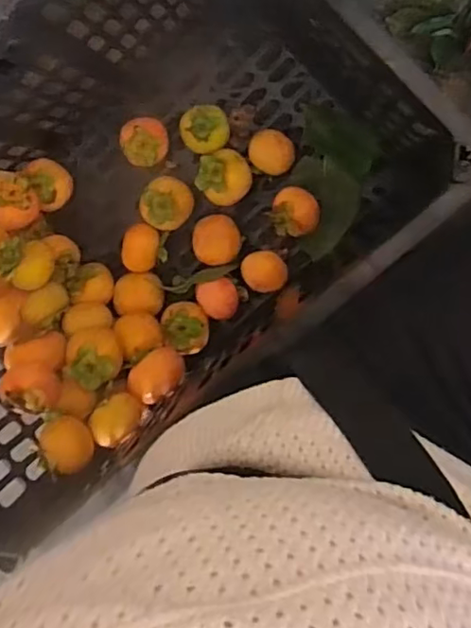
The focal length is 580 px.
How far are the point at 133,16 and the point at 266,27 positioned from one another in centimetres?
16.1

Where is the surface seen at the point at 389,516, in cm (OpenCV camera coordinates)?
(5.8, 7.4, 23.7)

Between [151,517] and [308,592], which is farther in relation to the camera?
[151,517]

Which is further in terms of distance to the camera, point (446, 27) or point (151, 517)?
point (446, 27)

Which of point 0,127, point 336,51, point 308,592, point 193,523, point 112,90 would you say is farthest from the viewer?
point 112,90

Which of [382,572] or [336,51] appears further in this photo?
[336,51]

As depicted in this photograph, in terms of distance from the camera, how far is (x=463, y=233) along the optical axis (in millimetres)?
371

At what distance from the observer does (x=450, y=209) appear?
0.386 meters

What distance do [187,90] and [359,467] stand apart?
0.504m

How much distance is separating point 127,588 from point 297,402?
0.167 m

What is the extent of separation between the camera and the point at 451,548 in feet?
0.787

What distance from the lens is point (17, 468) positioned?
0.559 meters

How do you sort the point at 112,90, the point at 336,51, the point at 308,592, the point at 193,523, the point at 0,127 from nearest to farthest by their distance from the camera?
the point at 308,592, the point at 193,523, the point at 0,127, the point at 336,51, the point at 112,90

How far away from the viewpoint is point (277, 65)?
634 mm

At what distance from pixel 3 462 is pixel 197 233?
0.304 m

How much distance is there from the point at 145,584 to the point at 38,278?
0.489 m

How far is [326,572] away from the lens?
205 millimetres

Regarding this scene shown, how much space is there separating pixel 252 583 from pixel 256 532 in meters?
0.019

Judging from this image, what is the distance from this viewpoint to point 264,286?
0.654 meters

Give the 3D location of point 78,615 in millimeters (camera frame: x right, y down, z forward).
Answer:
(-47, 86, 190)

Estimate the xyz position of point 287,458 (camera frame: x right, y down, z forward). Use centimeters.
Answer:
(2.8, 7.3, 32.7)

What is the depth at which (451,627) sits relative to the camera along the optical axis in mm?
204

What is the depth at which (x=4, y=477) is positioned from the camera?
54.2 centimetres
